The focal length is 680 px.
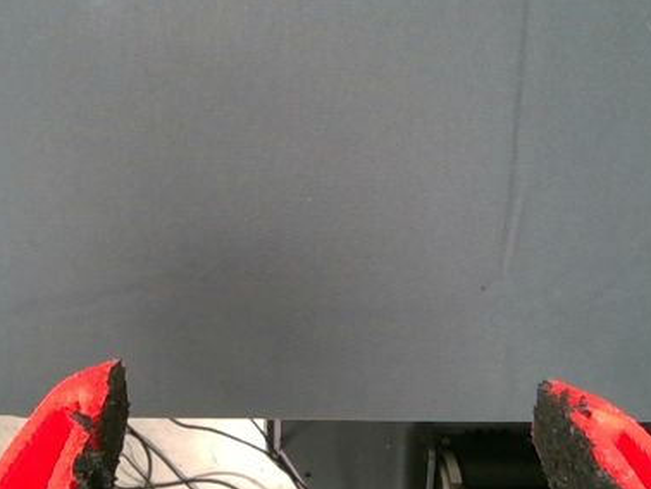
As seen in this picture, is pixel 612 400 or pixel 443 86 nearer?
pixel 443 86

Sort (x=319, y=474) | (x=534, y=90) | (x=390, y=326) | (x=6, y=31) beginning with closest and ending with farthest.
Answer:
(x=6, y=31), (x=534, y=90), (x=390, y=326), (x=319, y=474)

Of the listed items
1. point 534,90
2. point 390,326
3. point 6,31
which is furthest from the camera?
point 390,326

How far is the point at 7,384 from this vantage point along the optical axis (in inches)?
11.40

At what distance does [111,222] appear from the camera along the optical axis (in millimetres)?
276

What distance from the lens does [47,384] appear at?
0.957ft

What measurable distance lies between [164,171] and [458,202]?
4.86 inches

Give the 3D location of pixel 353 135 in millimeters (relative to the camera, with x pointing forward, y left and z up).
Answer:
(276, -11, 45)

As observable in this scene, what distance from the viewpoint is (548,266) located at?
0.299m

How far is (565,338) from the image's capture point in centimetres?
30.8

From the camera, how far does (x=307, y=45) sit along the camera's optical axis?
0.870 ft

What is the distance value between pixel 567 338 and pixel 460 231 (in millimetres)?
71

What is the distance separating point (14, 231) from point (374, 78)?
16.2cm

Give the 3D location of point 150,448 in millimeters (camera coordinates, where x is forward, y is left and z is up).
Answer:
(1277, 338, -394)

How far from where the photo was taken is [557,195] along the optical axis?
29.1cm

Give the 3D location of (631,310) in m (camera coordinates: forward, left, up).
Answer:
(0.308, -0.134, -0.029)

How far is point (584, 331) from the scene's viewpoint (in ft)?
1.011

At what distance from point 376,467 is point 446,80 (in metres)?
0.799

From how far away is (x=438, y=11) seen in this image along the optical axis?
0.266m

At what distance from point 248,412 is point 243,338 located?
36 millimetres

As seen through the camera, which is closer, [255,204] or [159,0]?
[159,0]

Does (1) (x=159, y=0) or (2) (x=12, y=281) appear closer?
(1) (x=159, y=0)

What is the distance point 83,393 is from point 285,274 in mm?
207
